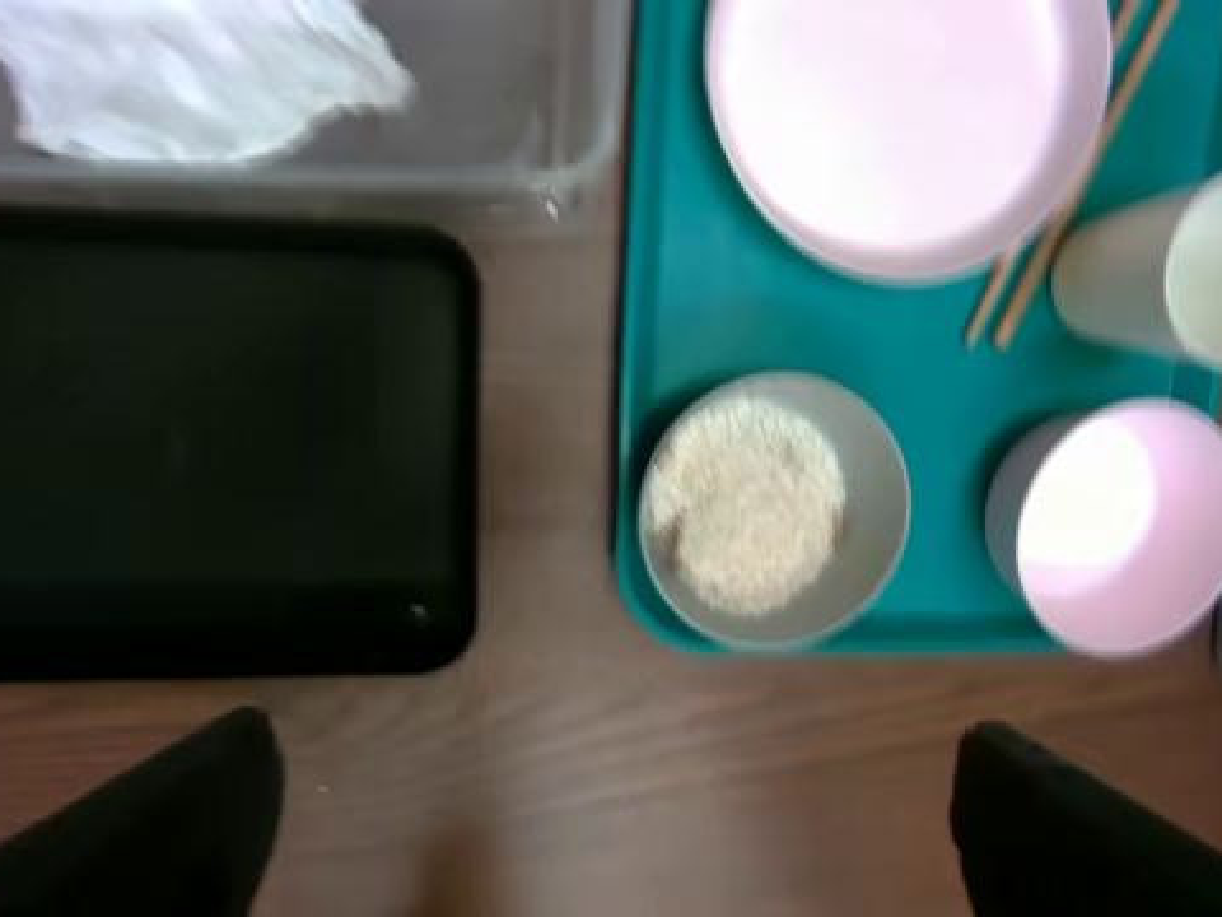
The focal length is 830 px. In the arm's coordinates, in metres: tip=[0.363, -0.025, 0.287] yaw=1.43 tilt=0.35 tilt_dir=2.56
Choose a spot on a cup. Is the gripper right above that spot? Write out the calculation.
Cup: at (1192, 278)
Where the gripper would land: (518, 446)
Offset right in the picture ~ 0.263 m
Offset up in the picture ~ 0.078 m
Picture right, in the arm's axes = (cos(yaw), sin(yaw)) = (cos(1.43), sin(1.43)) = (0.140, 0.990)
Picture up, in the arm's axes = (-sin(yaw), cos(yaw)) = (-0.990, 0.140)
Move = offset right * picture right + offset up * picture up = 0.263 * (0.140, 0.990) + 0.078 * (-0.990, 0.140) = (-0.040, 0.271) m
Target = tip + move = (0.363, -0.025) + (-0.040, 0.271) = (0.323, 0.246) m
Distance to move = sqrt((-0.040)**2 + 0.271**2) = 0.274 m
Lined up (within 0.02 m)? 0.274 >= 0.02, so no
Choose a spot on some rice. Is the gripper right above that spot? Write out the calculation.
Rice: at (747, 485)
Where the gripper would land: (518, 446)
Offset right in the picture ~ 0.105 m
Offset up in the picture ~ -0.016 m
Picture right, in the arm's axes = (cos(yaw), sin(yaw)) = (cos(1.43), sin(1.43)) = (0.140, 0.990)
Picture up, in the arm's axes = (-sin(yaw), cos(yaw)) = (-0.990, 0.140)
Move = offset right * picture right + offset up * picture up = 0.105 * (0.140, 0.990) + (-0.016) * (-0.990, 0.140) = (0.031, 0.102) m
Target = tip + move = (0.363, -0.025) + (0.031, 0.102) = (0.394, 0.077) m
Distance to move = sqrt(0.031**2 + 0.102**2) = 0.107 m
Lined up (within 0.02 m)? 0.107 >= 0.02, so no
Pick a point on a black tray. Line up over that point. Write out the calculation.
Black tray: at (141, 403)
Where the gripper would land: (518, 446)
Offset right in the picture ~ -0.162 m
Offset up in the picture ~ 0.019 m
Picture right, in the arm's axes = (cos(yaw), sin(yaw)) = (cos(1.43), sin(1.43)) = (0.140, 0.990)
Picture up, in the arm's axes = (-sin(yaw), cos(yaw)) = (-0.990, 0.140)
Move = offset right * picture right + offset up * picture up = -0.162 * (0.140, 0.990) + 0.019 * (-0.990, 0.140) = (-0.041, -0.158) m
Target = tip + move = (0.363, -0.025) + (-0.041, -0.158) = (0.322, -0.183) m
Distance to move = sqrt((-0.041)**2 + (-0.158)**2) = 0.163 m
Lined up before the move (within 0.02 m)? 0.163 >= 0.02, so no
